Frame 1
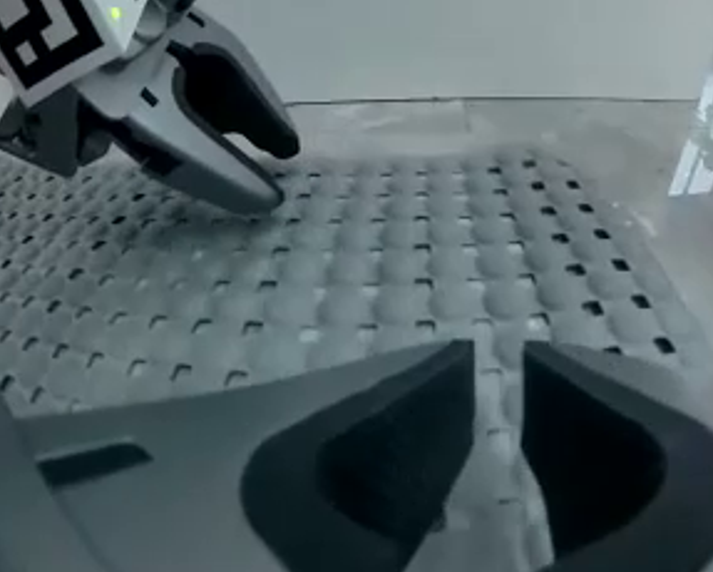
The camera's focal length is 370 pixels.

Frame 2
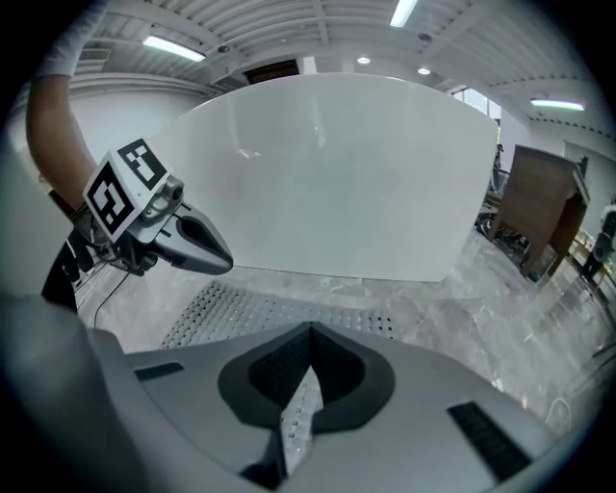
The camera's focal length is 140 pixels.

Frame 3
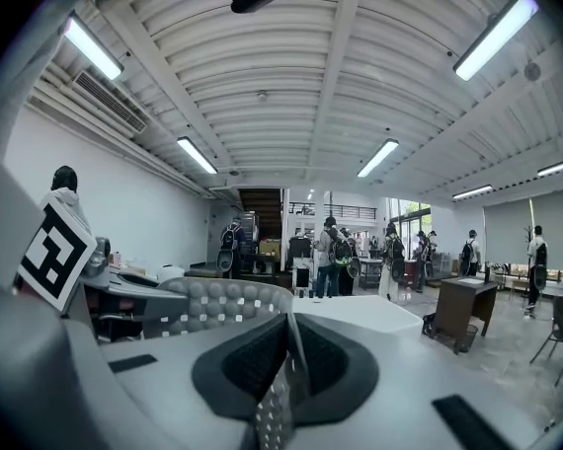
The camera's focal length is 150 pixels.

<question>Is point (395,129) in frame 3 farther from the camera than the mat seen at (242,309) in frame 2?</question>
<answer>Yes.</answer>
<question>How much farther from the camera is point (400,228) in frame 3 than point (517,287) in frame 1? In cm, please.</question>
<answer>355.7 centimetres.</answer>
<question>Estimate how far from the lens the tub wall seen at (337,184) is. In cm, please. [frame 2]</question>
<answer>34.0 centimetres.</answer>
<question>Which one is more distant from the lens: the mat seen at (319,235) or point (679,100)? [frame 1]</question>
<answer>Point (679,100).</answer>
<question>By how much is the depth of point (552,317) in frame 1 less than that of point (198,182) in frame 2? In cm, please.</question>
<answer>20.8 centimetres.</answer>
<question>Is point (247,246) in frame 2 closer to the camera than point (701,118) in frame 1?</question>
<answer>No.</answer>
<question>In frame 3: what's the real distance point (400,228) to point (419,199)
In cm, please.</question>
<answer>101.9 centimetres.</answer>
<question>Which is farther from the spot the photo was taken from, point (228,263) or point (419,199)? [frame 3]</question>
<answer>Point (419,199).</answer>
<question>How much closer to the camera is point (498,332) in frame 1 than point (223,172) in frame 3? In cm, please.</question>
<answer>299.6 centimetres.</answer>
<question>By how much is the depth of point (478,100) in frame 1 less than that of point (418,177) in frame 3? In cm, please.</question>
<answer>226.2 centimetres.</answer>
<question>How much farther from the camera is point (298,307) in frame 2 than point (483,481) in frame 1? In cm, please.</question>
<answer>26.8 centimetres.</answer>
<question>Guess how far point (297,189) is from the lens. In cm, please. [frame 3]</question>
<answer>397.8 centimetres.</answer>
